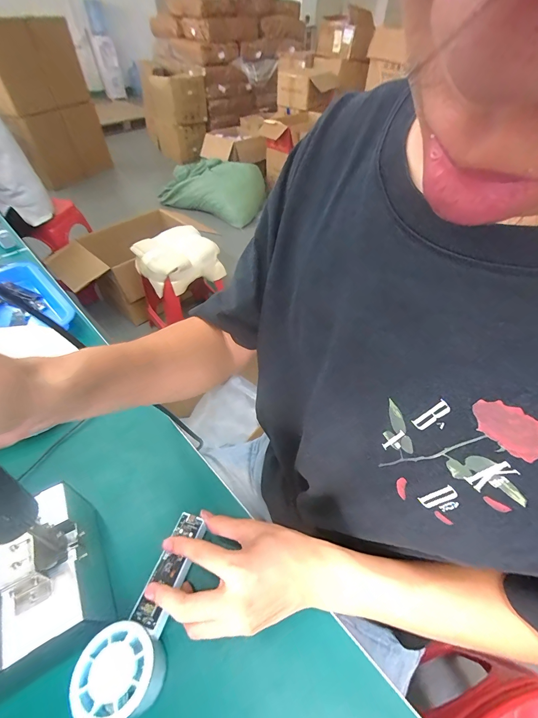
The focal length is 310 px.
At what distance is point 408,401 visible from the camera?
0.710 ft

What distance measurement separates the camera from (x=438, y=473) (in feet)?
0.70

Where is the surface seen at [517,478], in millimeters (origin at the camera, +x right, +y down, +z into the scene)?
(142, 68, 177)

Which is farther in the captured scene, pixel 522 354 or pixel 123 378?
pixel 123 378

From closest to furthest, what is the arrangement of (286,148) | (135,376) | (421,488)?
(421,488), (135,376), (286,148)

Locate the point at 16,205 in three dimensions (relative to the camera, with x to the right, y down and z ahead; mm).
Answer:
(-1099, -665, 1347)

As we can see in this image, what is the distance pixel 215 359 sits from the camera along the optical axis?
353 mm

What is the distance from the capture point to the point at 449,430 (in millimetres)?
199

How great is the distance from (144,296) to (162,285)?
325 mm

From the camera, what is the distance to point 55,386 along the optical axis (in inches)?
7.38

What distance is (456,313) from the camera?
0.567 ft

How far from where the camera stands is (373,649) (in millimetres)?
423

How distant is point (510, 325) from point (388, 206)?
10.2 cm

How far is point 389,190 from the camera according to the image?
0.20 meters

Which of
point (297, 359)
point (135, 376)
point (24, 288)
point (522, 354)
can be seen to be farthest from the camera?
point (24, 288)

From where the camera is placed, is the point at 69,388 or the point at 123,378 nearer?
the point at 69,388

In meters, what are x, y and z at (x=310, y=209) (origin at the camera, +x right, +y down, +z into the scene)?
(0.035, -0.128, 0.266)

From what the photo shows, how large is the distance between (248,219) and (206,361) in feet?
7.92

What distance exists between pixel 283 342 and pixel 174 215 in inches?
82.26

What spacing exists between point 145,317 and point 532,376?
172.9 centimetres

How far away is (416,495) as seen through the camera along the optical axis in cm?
23.4

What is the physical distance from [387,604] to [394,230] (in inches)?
12.48

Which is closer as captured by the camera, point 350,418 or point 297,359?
point 350,418
